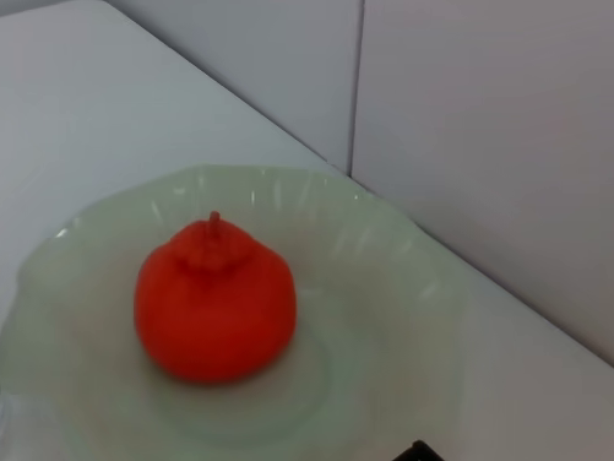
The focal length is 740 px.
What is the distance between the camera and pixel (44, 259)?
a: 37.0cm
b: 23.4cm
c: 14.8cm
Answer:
a: 37.0cm
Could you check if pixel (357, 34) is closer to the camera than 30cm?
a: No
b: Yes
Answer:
a: No
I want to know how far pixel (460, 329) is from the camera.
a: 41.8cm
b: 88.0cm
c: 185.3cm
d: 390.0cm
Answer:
a: 41.8cm
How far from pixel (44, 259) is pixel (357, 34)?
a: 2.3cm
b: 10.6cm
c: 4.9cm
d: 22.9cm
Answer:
d: 22.9cm
